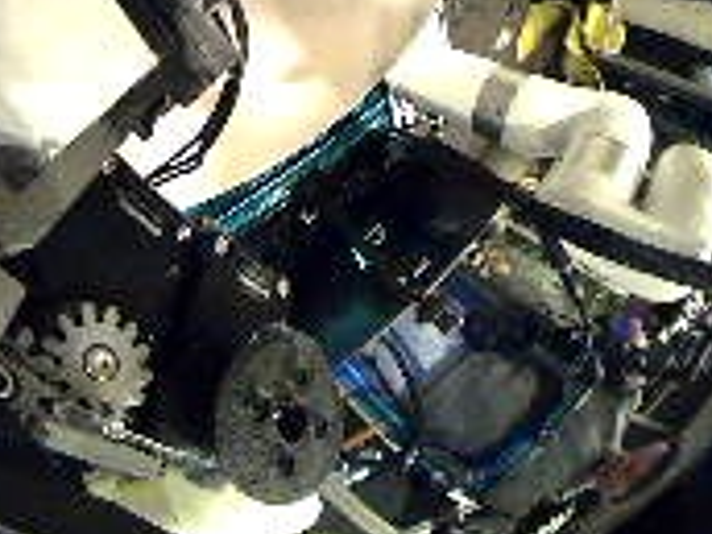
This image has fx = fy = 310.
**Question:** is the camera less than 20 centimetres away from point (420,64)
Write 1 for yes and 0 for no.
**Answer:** 0

